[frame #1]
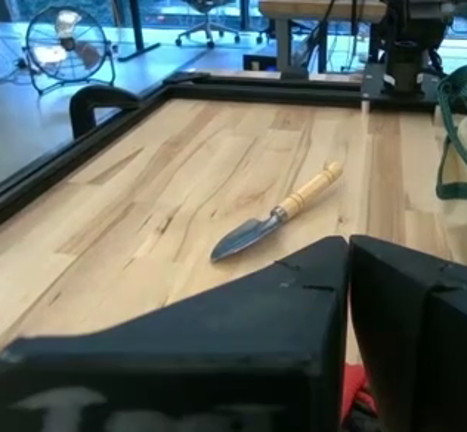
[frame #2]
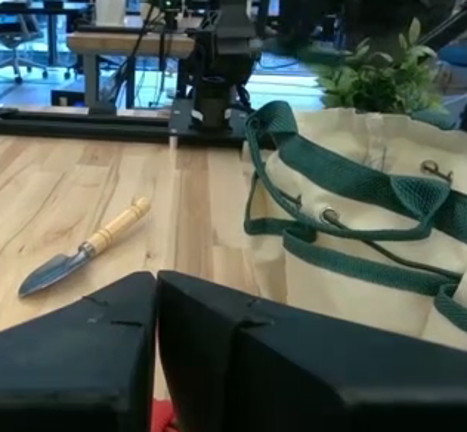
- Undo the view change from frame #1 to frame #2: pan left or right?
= left
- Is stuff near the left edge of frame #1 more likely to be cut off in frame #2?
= yes
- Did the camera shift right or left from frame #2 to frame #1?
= left
